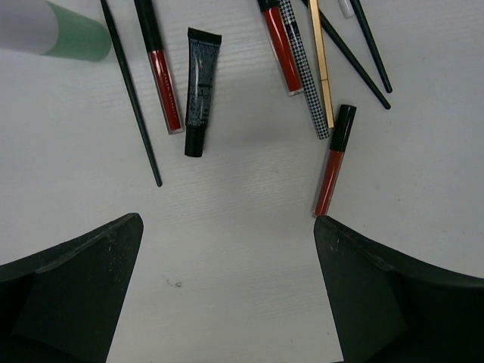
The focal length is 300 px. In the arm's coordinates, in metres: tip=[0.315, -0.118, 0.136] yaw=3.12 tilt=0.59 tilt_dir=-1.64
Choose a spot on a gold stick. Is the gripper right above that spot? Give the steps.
Gold stick: at (325, 71)
Spot straight below the gripper: (229, 166)
Gap right in the picture ≈ 0.076 m
Gap up in the picture ≈ 0.080 m
Picture right, in the arm's axes = (cos(yaw), sin(yaw)) = (cos(3.12), sin(3.12)) = (-1.000, 0.022)
Picture up, in the arm's axes = (-sin(yaw), cos(yaw)) = (-0.022, -1.000)
Move = gap right * picture right + gap up * picture up = 0.076 * (-1.000, 0.022) + 0.080 * (-0.022, -1.000) = (-0.078, -0.078) m
New position = tip + move = (0.315, -0.118) + (-0.078, -0.078) = (0.237, -0.196) m
Distance to move = sqrt((-0.078)^2 + (-0.078)^2) = 0.110 m
Lined up (within 0.02 m)? 0.110 >= 0.02, so no
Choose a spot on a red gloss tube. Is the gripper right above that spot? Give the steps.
Red gloss tube: at (346, 113)
Spot straight below the gripper: (229, 166)
Gap right in the picture ≈ 0.096 m
Gap up in the picture ≈ 0.048 m
Picture right, in the arm's axes = (cos(yaw), sin(yaw)) = (cos(3.12), sin(3.12)) = (-1.000, 0.022)
Picture up, in the arm's axes = (-sin(yaw), cos(yaw)) = (-0.022, -1.000)
Move = gap right * picture right + gap up * picture up = 0.096 * (-1.000, 0.022) + 0.048 * (-0.022, -1.000) = (-0.097, -0.046) m
New position = tip + move = (0.315, -0.118) + (-0.097, -0.046) = (0.218, -0.164) m
Distance to move = sqrt((-0.097)^2 + (-0.046)^2) = 0.107 m
Lined up (within 0.02 m)? 0.107 >= 0.02, so no
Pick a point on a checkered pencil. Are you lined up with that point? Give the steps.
Checkered pencil: at (311, 94)
Spot straight below the gripper: (229, 166)
Gap right in the picture ≈ 0.068 m
Gap up in the picture ≈ 0.062 m
Picture right, in the arm's axes = (cos(yaw), sin(yaw)) = (cos(3.12), sin(3.12)) = (-1.000, 0.022)
Picture up, in the arm's axes = (-sin(yaw), cos(yaw)) = (-0.022, -1.000)
Move = gap right * picture right + gap up * picture up = 0.068 * (-1.000, 0.022) + 0.062 * (-0.022, -1.000) = (-0.069, -0.061) m
New position = tip + move = (0.315, -0.118) + (-0.069, -0.061) = (0.246, -0.179) m
Distance to move = sqrt((-0.069)^2 + (-0.061)^2) = 0.092 m
Lined up (within 0.02 m)? 0.092 >= 0.02, so no
